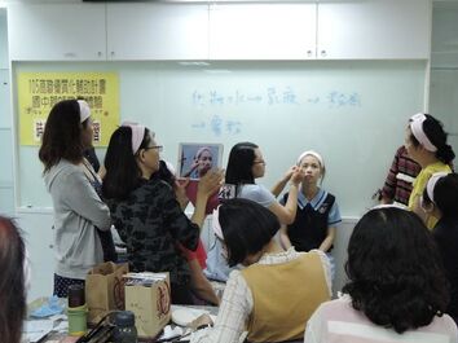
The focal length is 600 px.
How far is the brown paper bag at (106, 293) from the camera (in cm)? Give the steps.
Edges: (100, 264), (98, 322)
Real size ≈ 21.2 cm
Size in the image = sqrt((100 - 98)^2 + (322 - 264)^2) = 58 px
Depth = focal length * real size / size in the image = 600 * 21.2 / 58 = 219.3 cm
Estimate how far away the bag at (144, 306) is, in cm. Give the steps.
Edges: (147, 272), (147, 341)
Real size ≈ 23.8 cm
Size in the image = 341 - 272 = 69 px
Depth = focal length * real size / size in the image = 600 * 23.8 / 69 = 207.0 cm
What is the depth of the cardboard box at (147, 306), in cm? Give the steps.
Edges: (147, 272), (148, 341)
Real size ≈ 24.0 cm
Size in the image = sqrt((148 - 147)^2 + (341 - 272)^2) = 69 px
Depth = focal length * real size / size in the image = 600 * 24.0 / 69 = 208.7 cm
